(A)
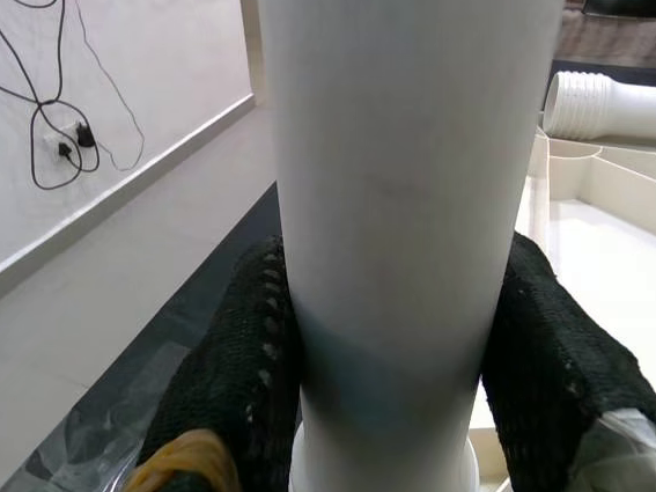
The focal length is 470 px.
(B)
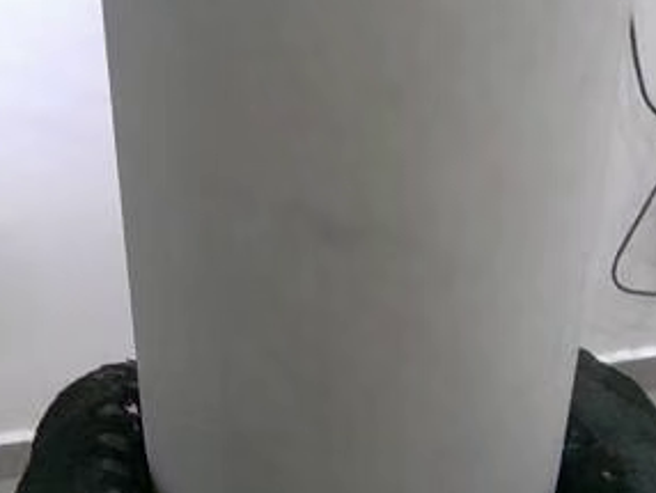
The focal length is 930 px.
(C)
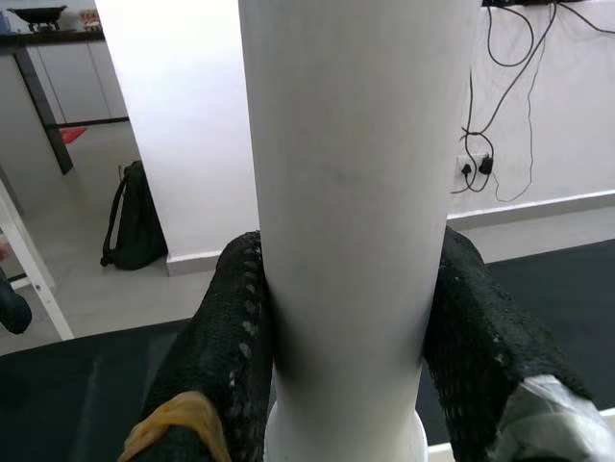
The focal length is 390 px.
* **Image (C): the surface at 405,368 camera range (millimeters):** 76
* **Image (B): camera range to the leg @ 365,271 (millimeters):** 57
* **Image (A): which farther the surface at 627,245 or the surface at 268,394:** surface at 627,245
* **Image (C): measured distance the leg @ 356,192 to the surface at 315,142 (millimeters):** 9
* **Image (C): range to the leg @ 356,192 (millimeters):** 57
